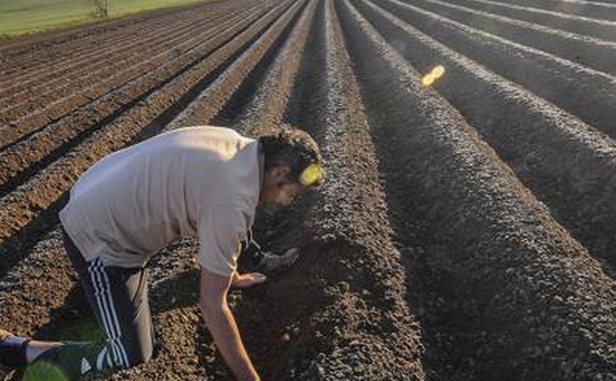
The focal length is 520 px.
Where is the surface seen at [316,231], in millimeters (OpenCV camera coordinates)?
(65, 364, 4655)

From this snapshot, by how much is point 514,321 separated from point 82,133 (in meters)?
7.45

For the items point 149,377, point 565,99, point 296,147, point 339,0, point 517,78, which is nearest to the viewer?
point 296,147

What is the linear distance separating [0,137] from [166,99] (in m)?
3.17

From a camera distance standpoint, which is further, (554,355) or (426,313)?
(426,313)

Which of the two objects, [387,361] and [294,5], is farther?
[294,5]

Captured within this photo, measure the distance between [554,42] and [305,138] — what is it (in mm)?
11037

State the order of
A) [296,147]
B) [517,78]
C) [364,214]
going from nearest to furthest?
[296,147] → [364,214] → [517,78]

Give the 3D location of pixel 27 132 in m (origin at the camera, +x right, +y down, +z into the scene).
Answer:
(-4.93, -1.02, 8.69)

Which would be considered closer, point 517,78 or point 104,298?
point 104,298

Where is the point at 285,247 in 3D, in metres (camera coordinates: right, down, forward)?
(-0.22, 0.53, 4.87)

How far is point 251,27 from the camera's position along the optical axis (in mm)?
22930

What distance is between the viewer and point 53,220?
18.6 feet

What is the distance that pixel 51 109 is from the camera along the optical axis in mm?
10001

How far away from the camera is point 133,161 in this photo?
7.84 ft

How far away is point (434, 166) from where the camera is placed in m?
6.16

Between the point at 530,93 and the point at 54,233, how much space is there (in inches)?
268

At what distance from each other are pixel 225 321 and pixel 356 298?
62.9 inches

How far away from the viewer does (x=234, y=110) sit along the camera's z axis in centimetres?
957

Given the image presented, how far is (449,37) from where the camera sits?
1430cm

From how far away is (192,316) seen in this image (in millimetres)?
3752

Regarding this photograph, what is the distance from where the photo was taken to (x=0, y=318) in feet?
12.1

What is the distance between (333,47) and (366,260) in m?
11.2
